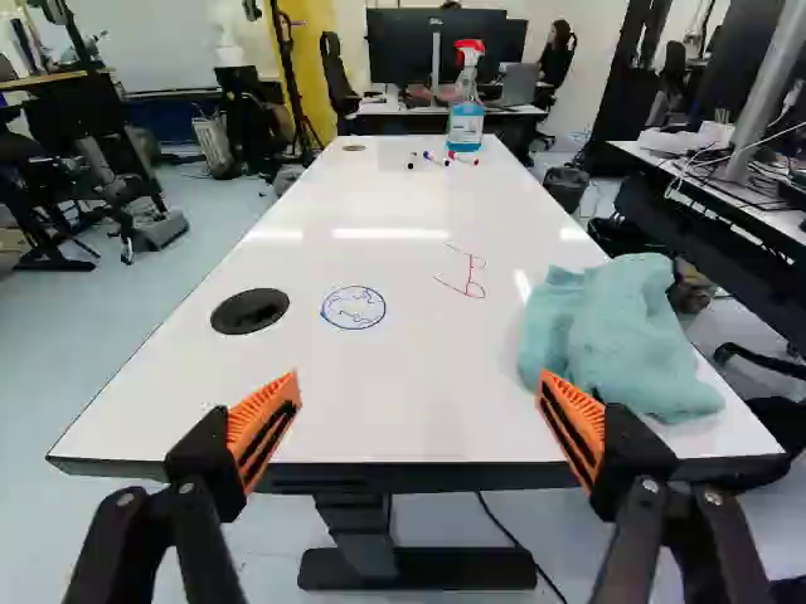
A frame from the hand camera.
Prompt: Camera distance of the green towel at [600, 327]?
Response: Roughly 268 millimeters.

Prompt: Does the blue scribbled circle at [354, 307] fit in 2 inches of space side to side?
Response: No.

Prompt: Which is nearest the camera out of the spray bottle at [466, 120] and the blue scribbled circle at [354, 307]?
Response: The blue scribbled circle.

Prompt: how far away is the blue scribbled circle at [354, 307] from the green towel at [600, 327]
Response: Roughly 263 millimeters.

